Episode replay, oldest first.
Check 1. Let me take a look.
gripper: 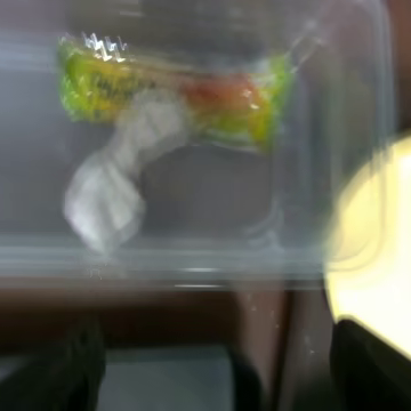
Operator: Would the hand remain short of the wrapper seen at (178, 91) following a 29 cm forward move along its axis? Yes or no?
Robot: no
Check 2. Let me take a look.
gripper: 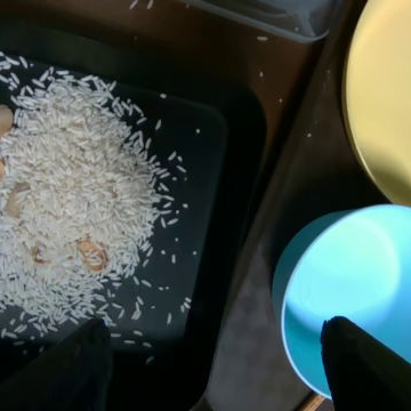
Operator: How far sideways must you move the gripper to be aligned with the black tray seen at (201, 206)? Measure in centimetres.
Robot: 0.7 cm to the left
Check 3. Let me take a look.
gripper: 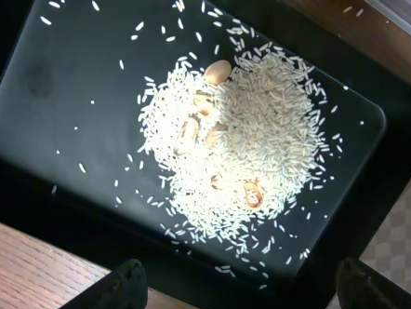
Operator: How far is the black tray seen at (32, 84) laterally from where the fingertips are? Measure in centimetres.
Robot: 13.6 cm to the left
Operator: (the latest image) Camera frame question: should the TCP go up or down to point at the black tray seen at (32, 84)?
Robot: up
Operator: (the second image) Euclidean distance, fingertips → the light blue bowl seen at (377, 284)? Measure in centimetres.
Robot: about 20.4 cm
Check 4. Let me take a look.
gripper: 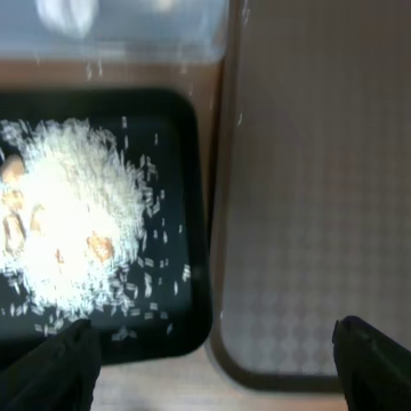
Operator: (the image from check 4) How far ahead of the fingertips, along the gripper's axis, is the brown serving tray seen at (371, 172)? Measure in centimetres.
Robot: about 23.4 cm
